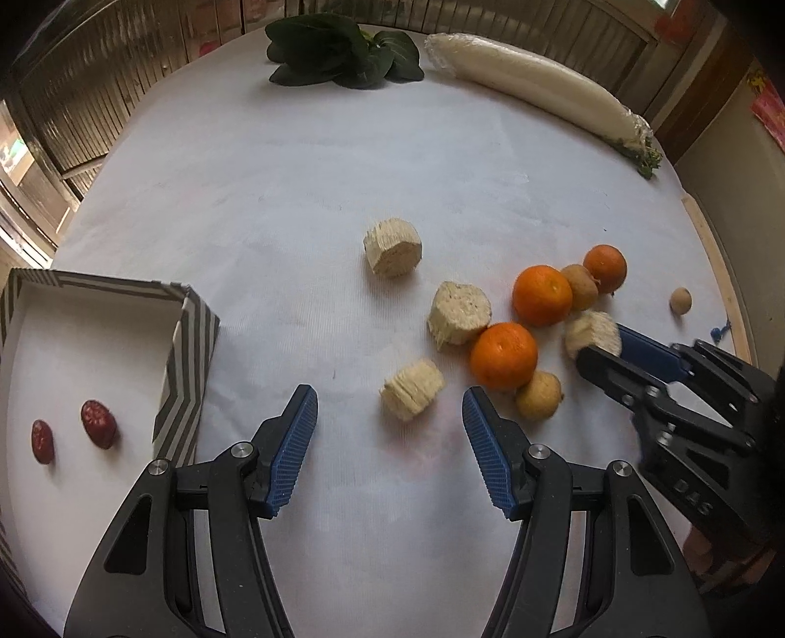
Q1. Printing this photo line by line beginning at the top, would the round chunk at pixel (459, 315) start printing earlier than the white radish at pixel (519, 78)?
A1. no

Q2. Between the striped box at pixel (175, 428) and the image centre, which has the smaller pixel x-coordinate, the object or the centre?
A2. the object

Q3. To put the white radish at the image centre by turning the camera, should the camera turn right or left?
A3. right

